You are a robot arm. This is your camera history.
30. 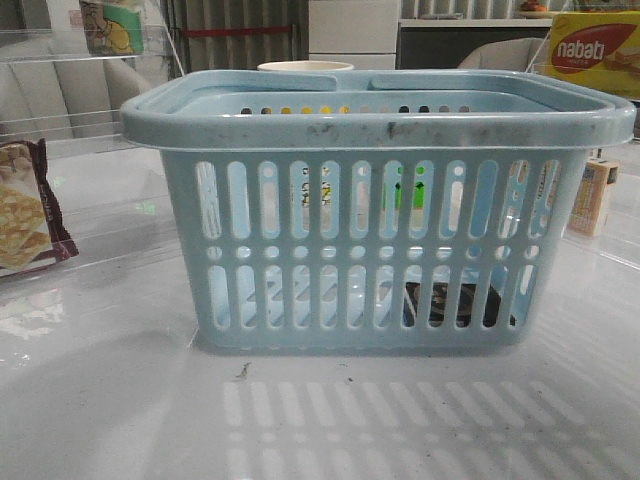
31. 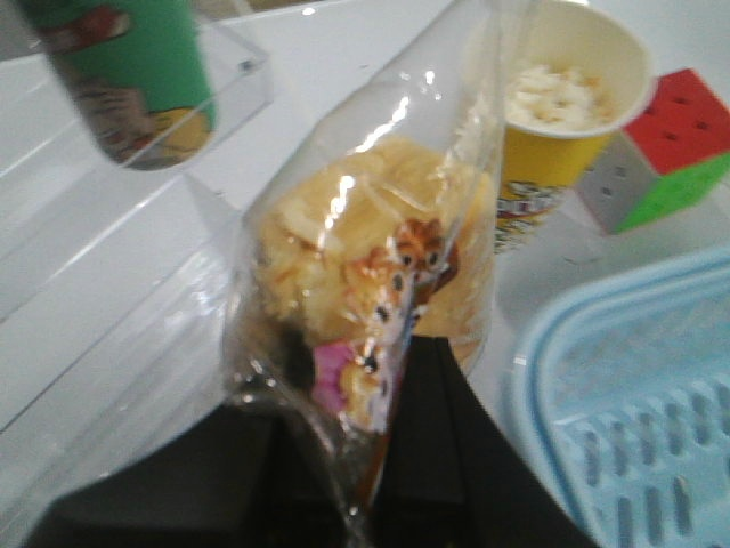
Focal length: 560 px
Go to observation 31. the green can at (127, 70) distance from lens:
23 cm.
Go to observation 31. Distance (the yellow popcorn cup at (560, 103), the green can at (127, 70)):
25 cm.
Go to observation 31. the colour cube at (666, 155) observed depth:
42 cm.
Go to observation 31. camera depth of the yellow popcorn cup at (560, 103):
36 cm.
